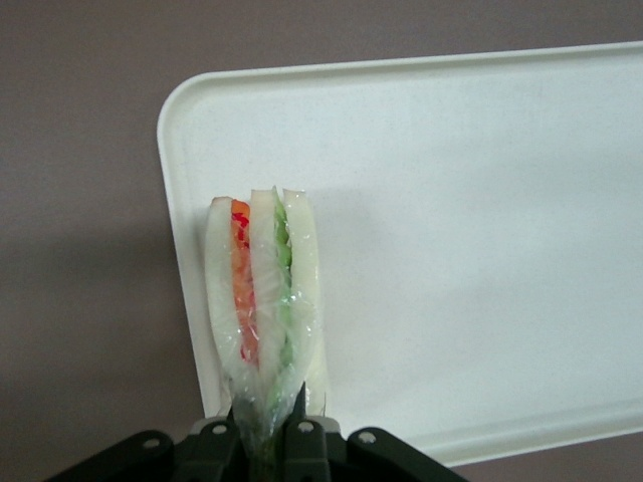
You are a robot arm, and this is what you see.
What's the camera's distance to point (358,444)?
Approximately 4.2 inches.
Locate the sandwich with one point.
(264,301)
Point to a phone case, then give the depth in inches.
The camera can't see the phone case from here.
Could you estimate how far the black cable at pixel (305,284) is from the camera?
I can't tell, because I don't see any black cable.
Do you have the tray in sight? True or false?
true
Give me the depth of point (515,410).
Roughly 11.1 inches from the viewpoint.
